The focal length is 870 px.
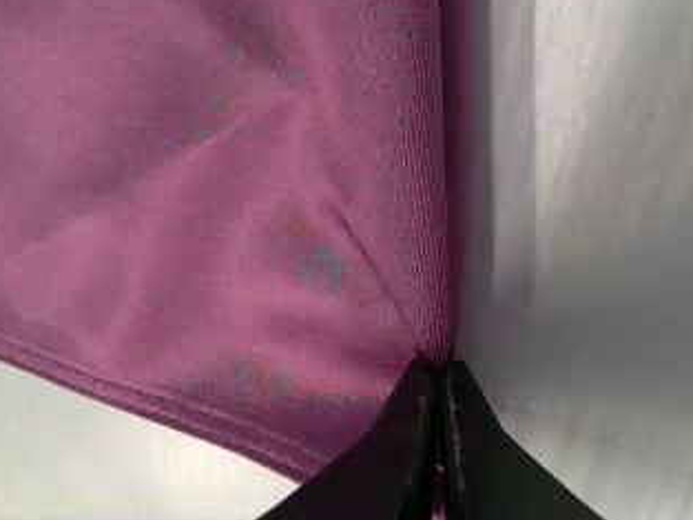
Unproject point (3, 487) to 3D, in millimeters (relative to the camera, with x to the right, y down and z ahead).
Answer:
(-107, 72, 288)

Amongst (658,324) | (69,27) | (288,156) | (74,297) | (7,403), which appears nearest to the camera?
(658,324)

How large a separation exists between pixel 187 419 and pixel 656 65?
0.430 ft

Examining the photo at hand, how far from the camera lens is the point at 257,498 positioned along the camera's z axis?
0.205 metres

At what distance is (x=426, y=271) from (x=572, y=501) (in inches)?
2.50

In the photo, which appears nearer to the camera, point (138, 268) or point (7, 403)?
point (138, 268)

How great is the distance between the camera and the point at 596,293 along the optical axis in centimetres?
12.8

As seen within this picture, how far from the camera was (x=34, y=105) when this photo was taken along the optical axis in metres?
0.191

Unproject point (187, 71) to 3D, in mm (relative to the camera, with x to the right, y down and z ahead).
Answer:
(-28, -33, 159)

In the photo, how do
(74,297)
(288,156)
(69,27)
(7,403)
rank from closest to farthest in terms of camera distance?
(288,156), (69,27), (74,297), (7,403)

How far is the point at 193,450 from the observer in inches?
8.38

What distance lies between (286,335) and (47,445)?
0.123 metres

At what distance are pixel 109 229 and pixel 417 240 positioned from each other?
7.9cm

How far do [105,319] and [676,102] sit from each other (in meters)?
0.140

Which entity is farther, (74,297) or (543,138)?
(74,297)

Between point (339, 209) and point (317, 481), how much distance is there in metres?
0.065

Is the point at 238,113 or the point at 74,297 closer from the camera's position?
the point at 238,113

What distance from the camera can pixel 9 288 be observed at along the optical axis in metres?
0.228

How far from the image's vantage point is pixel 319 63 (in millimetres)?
140

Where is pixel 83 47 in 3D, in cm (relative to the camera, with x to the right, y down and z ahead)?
(-5.0, -4.1, 17.5)

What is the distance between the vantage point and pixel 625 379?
0.130 metres

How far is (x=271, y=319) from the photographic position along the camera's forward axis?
168 millimetres

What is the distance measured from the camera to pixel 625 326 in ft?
0.417
